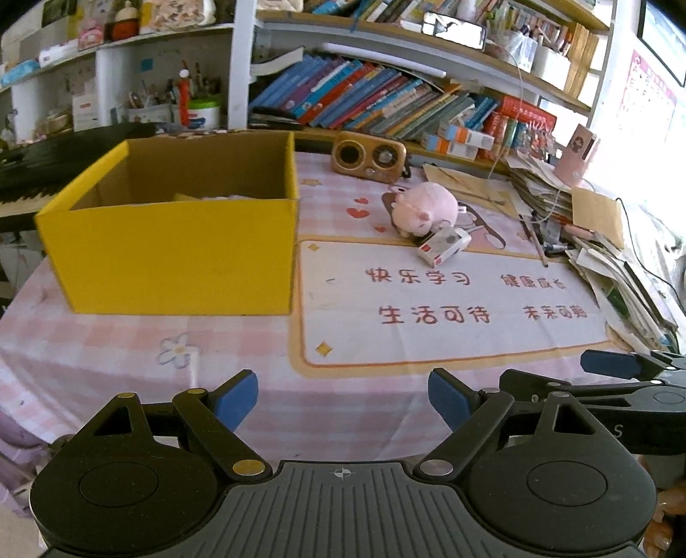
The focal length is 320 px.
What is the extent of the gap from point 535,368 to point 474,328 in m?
0.083

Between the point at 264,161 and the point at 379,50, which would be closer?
the point at 264,161

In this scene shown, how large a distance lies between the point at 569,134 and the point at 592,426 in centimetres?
110.7

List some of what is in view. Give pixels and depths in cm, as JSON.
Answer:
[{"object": "wooden retro speaker", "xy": [369, 155], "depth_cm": 54.8}, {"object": "pink plush pig", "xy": [425, 206], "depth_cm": 38.8}, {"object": "yellow open cardboard box", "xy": [172, 253], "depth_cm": 22.5}, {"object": "small white-and-red box", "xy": [442, 247], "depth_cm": 38.5}]

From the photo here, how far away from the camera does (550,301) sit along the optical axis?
1.266 feet

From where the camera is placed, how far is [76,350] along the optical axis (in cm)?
21.6

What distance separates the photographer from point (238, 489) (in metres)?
0.052

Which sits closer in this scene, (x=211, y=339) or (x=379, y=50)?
(x=211, y=339)

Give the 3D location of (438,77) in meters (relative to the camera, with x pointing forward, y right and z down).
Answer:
(0.626, 0.232, -0.539)

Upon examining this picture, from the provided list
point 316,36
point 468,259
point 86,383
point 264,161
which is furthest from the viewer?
point 316,36

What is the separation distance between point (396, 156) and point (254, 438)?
50.7 cm

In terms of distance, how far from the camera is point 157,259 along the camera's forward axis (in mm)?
226

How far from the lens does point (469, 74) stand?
693 mm

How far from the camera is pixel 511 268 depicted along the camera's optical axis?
1.412 feet

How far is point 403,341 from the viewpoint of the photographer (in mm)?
295

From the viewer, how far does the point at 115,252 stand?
211mm

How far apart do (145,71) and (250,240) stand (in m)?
0.957

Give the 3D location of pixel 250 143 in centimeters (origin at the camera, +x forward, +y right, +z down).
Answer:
(36.2, -11.9, -19.5)
